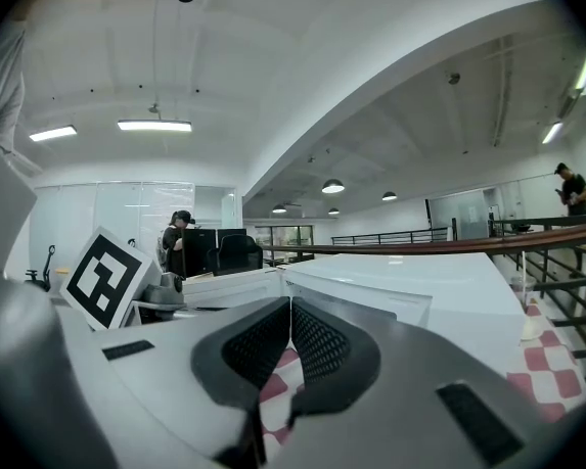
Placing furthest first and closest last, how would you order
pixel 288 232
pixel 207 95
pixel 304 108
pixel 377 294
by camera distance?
pixel 288 232
pixel 207 95
pixel 304 108
pixel 377 294

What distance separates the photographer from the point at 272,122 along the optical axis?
2.077m

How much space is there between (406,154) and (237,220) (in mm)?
5203

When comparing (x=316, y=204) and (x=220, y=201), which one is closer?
(x=220, y=201)

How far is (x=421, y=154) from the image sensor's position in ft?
11.931

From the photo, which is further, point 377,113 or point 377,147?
point 377,147

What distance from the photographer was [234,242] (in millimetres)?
1309

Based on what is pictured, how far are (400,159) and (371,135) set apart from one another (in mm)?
1834

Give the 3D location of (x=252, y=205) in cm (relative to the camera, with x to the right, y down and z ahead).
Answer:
(-154.7, -107.3, 564.7)

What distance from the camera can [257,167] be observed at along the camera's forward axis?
2646 mm

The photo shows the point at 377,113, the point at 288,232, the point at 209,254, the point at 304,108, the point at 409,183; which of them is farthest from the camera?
the point at 288,232

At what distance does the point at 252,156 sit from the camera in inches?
117.05

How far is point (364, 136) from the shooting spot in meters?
3.136

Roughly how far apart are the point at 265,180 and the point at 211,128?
196.3 centimetres

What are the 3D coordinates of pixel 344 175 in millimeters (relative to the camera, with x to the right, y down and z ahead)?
(1826, -2103, 5101)

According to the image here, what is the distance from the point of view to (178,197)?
2.708 m

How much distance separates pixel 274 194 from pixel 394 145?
174.29 inches

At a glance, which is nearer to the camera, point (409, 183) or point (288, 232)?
point (409, 183)

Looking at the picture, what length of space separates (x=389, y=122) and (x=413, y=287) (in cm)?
402.6

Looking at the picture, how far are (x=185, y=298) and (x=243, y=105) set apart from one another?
340.9 centimetres

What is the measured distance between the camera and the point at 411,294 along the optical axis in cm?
15.0

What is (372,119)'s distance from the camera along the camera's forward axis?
2540mm

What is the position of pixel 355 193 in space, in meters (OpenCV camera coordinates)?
(2.633, -1.708, 6.088)
